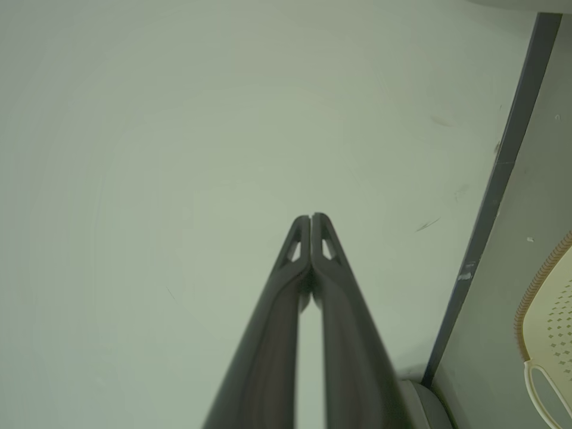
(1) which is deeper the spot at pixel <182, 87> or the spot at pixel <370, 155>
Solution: the spot at pixel <370, 155>
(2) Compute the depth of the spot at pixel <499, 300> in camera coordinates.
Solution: 66.6 cm
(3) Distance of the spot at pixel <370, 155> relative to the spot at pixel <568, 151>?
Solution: 31.3 cm
